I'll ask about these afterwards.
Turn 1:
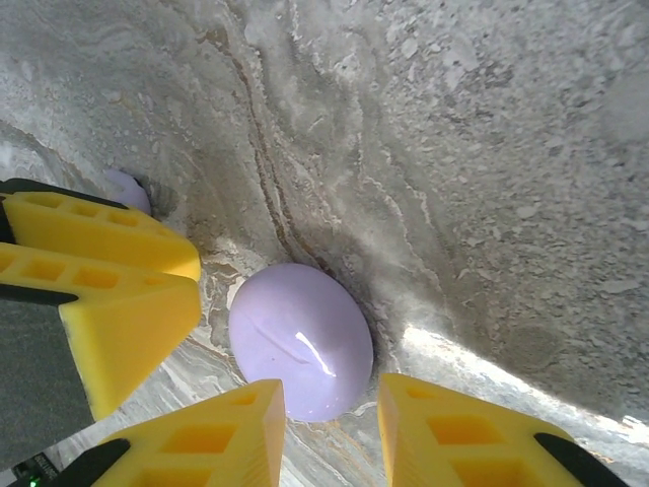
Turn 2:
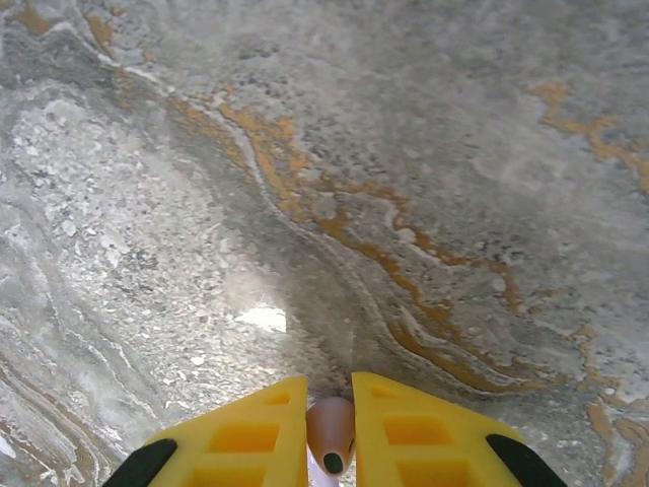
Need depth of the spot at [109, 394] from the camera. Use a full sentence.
The spot at [109, 394] lies at roughly 4.6 in from the camera.

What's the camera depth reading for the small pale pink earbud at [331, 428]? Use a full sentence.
In camera coordinates, the small pale pink earbud at [331, 428] has a depth of 3.2 in.

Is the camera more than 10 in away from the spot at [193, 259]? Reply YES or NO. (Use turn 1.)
NO

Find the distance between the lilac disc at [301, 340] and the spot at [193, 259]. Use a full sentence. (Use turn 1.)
The distance from the lilac disc at [301, 340] to the spot at [193, 259] is 2.4 in.

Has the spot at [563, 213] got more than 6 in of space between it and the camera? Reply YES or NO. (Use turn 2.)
NO

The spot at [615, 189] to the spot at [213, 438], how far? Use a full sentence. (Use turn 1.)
distance from the spot at [615, 189] to the spot at [213, 438] is roughly 3.5 in

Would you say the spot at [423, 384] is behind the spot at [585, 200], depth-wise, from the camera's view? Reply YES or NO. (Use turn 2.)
YES

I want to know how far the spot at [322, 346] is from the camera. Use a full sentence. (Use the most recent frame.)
The photo places the spot at [322, 346] at a depth of 3.6 in.

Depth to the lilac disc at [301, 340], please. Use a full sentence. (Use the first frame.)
The camera's distance to the lilac disc at [301, 340] comes out to 4.2 in.

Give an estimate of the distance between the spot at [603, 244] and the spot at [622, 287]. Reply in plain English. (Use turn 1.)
Straight-line distance, the spot at [603, 244] to the spot at [622, 287]: 0.4 in.

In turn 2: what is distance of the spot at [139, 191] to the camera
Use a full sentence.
The camera sees the spot at [139, 191] at a depth of 3.5 in.

